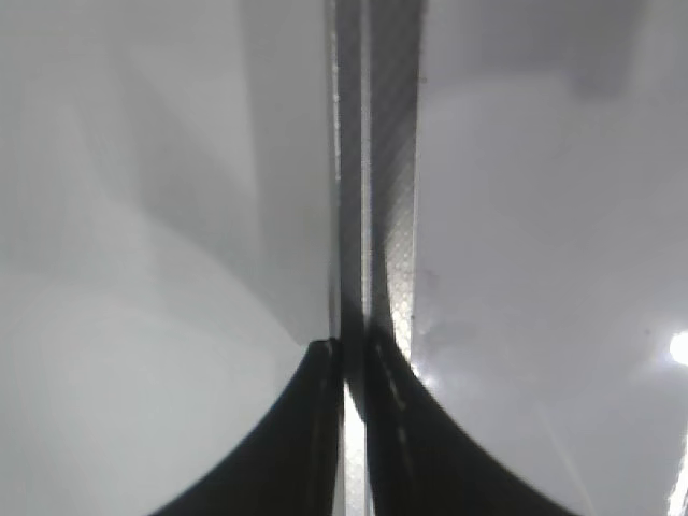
Question: Depth order question: does the spot at x=458, y=497 come after the spot at x=497, y=238 going away from the camera? True or false?
Answer: False

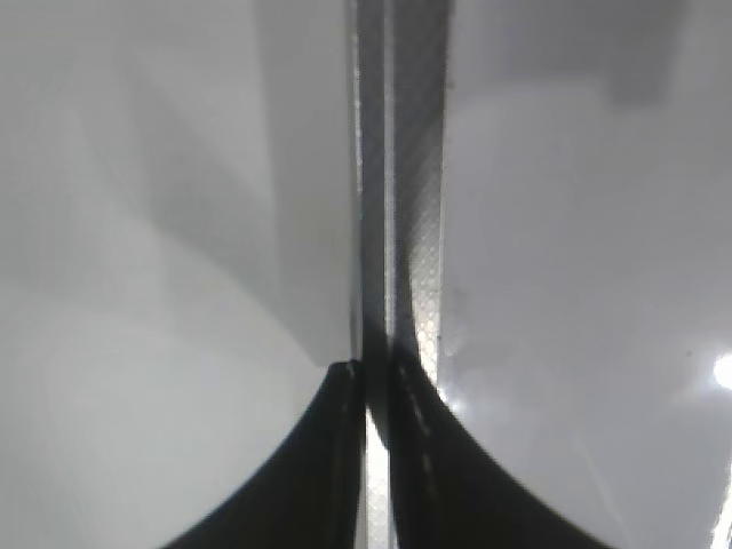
Question: Depth order question: does the spot at x=675, y=395 come after the spot at x=1, y=257 going away from the camera? True or false?
Answer: True

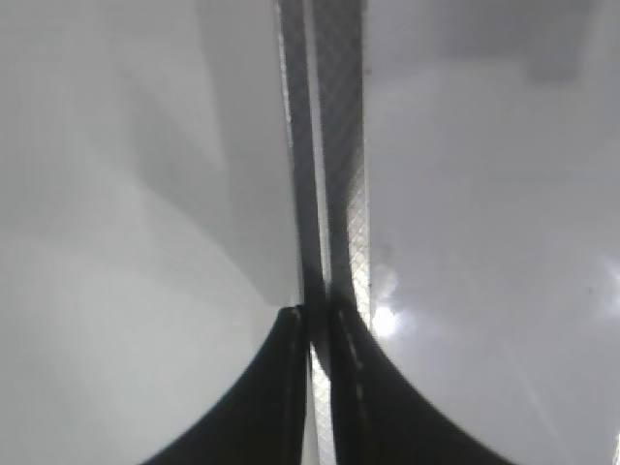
Question: Depth order question: does the spot at x=279, y=260 come after the spot at x=573, y=450 going away from the camera? True or false?
Answer: False

